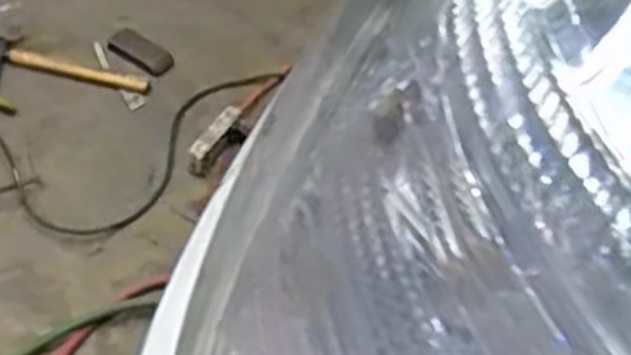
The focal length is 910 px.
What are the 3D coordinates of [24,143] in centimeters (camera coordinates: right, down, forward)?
(-39.0, -4.6, 117.5)

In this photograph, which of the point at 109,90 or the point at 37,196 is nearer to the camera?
the point at 37,196

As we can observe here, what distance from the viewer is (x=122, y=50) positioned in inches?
51.55

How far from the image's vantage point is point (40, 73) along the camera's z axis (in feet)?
4.113

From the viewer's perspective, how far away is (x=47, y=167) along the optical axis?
114.2 centimetres

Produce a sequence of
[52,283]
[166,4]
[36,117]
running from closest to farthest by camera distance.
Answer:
[52,283] → [36,117] → [166,4]

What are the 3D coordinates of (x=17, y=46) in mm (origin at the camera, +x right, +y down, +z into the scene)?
(-436, -194, 1283)

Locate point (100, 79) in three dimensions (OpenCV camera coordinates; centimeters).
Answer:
(-30.4, -14.0, 125.4)

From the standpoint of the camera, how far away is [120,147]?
1.159m

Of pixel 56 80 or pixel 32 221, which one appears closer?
pixel 32 221

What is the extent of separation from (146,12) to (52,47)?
0.194 m

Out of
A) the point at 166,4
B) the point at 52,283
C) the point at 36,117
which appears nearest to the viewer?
the point at 52,283

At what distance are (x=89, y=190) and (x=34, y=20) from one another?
12.56 inches

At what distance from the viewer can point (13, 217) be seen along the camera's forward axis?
1.068m

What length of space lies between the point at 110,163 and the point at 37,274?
0.192 metres

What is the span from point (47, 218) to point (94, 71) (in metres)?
0.288

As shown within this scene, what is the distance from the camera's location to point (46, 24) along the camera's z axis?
1297 mm

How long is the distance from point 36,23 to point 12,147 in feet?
0.740

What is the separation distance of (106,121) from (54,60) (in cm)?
13.6

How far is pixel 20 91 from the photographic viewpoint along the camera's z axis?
4.018 feet

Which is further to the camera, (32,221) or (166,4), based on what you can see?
(166,4)

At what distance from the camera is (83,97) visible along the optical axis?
1.248 metres

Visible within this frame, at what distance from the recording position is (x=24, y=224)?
3.471 feet
